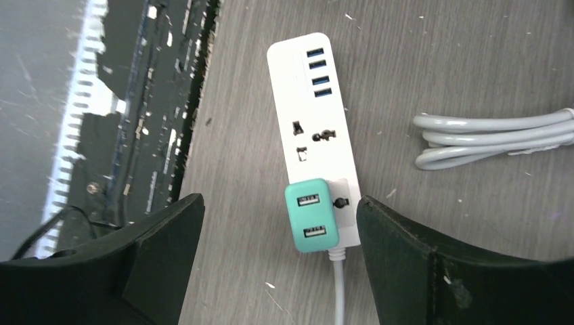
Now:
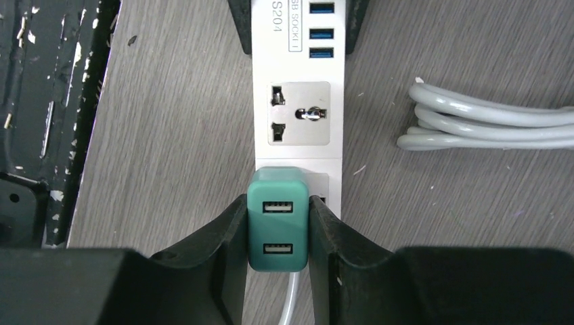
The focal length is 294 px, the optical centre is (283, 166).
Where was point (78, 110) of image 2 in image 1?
[172, 175]
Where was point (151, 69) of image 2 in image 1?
[222, 139]
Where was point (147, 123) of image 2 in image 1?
[220, 178]
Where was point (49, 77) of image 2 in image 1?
[154, 155]
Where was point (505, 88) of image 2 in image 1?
[502, 109]
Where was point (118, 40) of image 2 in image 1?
[199, 123]
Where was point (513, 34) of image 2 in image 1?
[494, 68]
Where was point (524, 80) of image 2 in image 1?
[516, 100]
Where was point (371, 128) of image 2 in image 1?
[394, 157]
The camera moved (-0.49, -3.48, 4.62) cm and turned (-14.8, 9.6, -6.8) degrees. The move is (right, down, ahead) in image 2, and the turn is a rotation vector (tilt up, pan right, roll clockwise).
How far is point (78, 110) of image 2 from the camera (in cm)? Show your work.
In image 1: (172, 175)
Lens distortion: small
Corrected for the turn = (172, 175) rotated by (14.8, -9.6, 6.8) degrees = (111, 77)
Parallax in x = 111 - 78 = 33 px
Pixels from centre = 111 - 283 = -172 px
Depth = (focal length * move right - pixels from centre * move ahead) / parallax = (294 * (-0.49) - (-172) * 4.62) / 33 = (-144.06 - (-794.64)) / 33 = 650.58 / 33 = 19.7 cm
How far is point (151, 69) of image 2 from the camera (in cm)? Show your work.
In image 1: (222, 139)
Lens distortion: small
Corrected for the turn = (222, 139) rotated by (14.8, -9.6, 6.8) degrees = (171, 44)
Parallax in y = 44 - 69 = -25 px
Pixels from centre = 44 - 166 = -122 px
Depth = (focal length * move down - pixels from centre * move ahead) / parallax = (294 * (-3.48) - (-122) * 4.62) / (-25) = (-1023.12 - (-563.64)) / (-25) = -459.48 / (-25) = 18.4 cm
